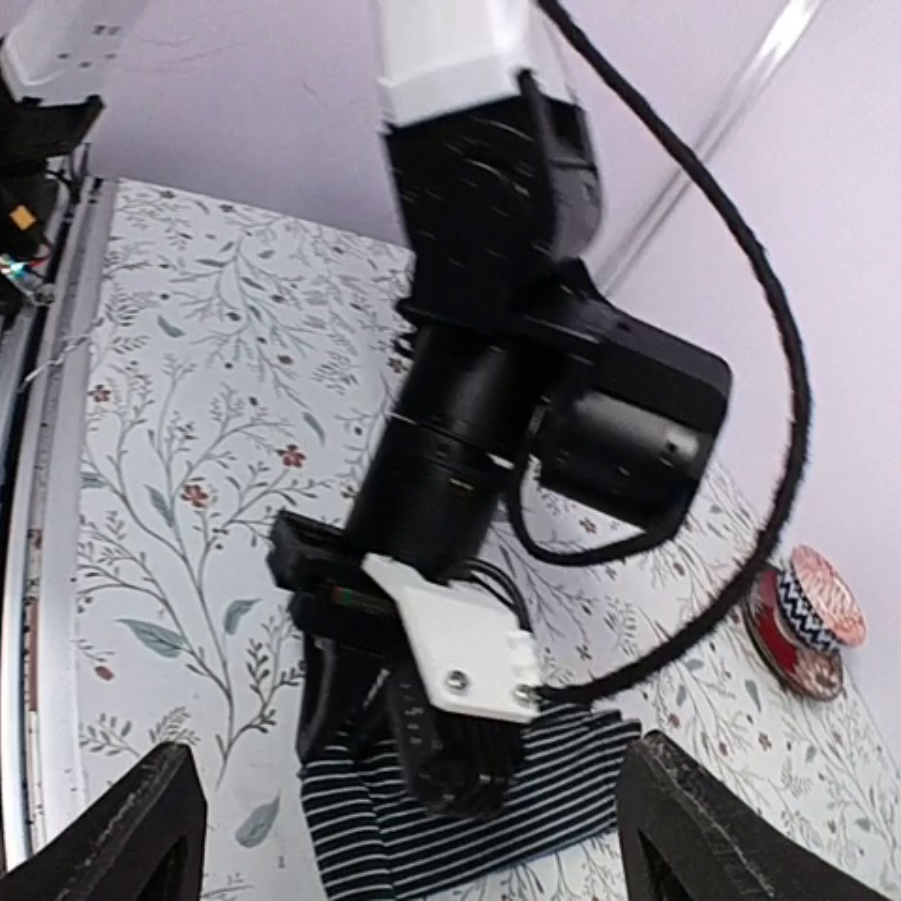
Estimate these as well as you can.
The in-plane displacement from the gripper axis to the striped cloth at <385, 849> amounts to 0.008 m to the left and 0.172 m down.
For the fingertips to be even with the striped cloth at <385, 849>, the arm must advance 0.079 m.
